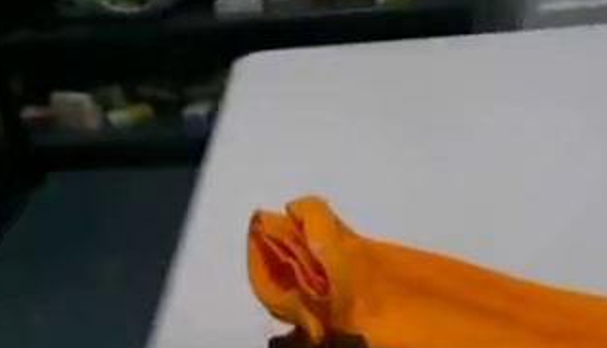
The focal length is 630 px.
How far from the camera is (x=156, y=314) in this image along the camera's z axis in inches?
57.86

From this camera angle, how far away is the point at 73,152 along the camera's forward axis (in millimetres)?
2129

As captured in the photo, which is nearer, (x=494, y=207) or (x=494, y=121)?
(x=494, y=207)

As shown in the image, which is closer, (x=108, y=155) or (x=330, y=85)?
(x=330, y=85)

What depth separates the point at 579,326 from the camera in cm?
27.3

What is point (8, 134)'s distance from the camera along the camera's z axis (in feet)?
6.012

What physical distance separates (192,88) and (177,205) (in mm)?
420

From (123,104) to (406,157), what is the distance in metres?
1.667

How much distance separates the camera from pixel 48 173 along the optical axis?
2047mm

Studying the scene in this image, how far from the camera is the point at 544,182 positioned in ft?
1.334

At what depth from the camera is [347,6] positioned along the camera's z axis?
168.4 centimetres

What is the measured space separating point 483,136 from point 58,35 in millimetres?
1548

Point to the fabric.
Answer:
(508,333)

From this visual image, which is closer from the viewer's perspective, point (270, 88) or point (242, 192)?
point (242, 192)

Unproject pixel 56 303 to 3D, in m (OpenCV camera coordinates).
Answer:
(-0.612, 0.319, 1.528)

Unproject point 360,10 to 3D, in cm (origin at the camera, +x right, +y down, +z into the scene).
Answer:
(14.5, -41.8, 164.5)

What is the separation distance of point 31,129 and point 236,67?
1.579 meters

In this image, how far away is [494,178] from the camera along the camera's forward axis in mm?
416
